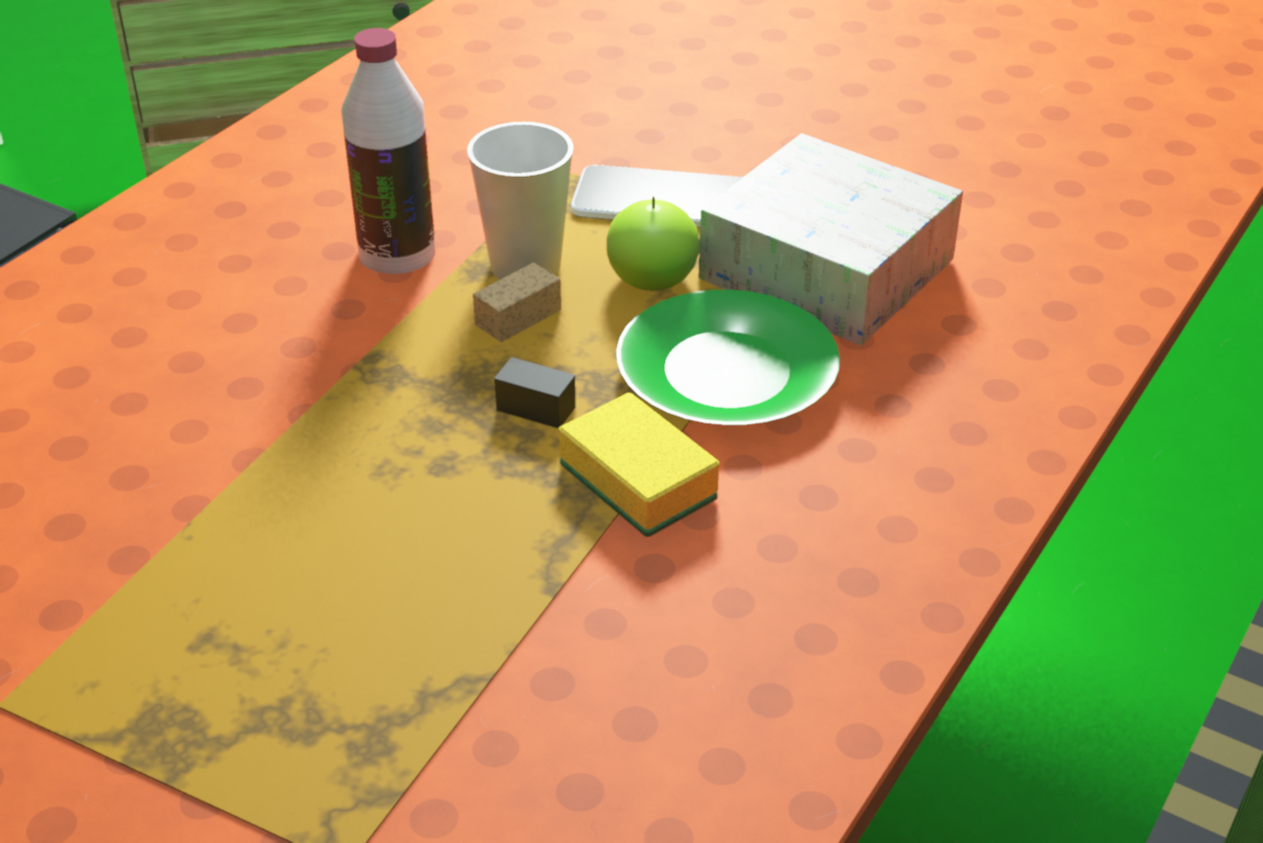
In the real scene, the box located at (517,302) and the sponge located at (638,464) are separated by 0.7 ft, point to point.
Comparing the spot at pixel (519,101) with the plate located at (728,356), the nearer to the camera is the plate located at (728,356).
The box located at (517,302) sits 4.1 ft from the camera.
